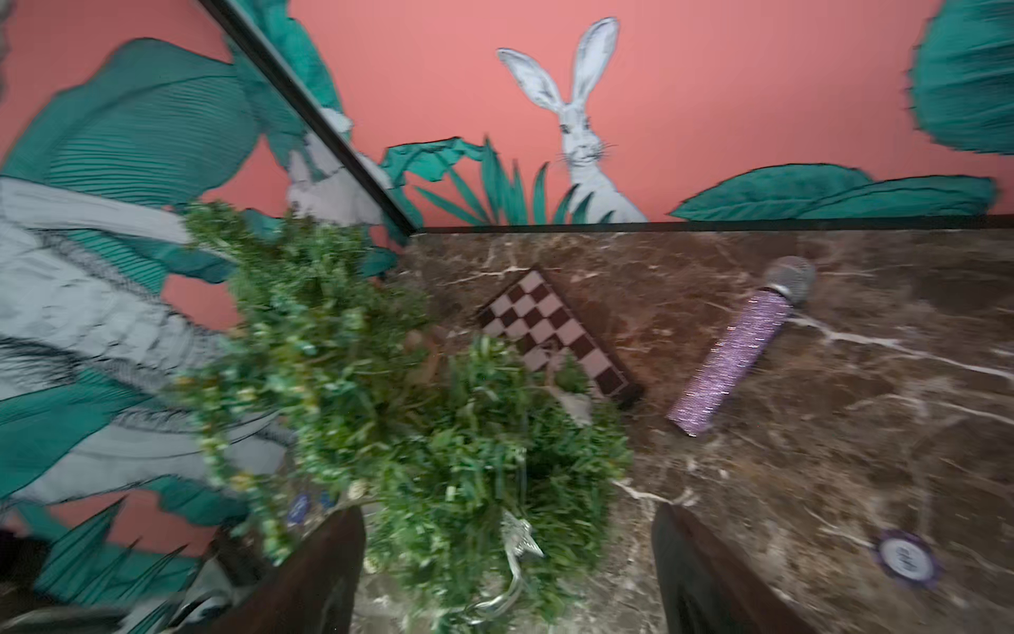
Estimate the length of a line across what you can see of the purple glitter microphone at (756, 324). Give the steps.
True size ≈ 23.2 cm
Opposite edges: (682, 429), (803, 259)
Size in pixels = √((803 − 682)² + (429 − 259)²) = 209 px
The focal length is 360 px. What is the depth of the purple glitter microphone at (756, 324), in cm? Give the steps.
Distance from the camera = focal length × true size / size in pixels = 360 × 23.2 / 209 = 40.0 cm
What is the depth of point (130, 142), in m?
0.541
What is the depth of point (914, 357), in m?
0.360
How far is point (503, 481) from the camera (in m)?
0.200
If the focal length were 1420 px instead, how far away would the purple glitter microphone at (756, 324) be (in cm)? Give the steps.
Distance from the camera = focal length × true size / size in pixels = 1420 × 23.2 / 209 = 157.6 cm
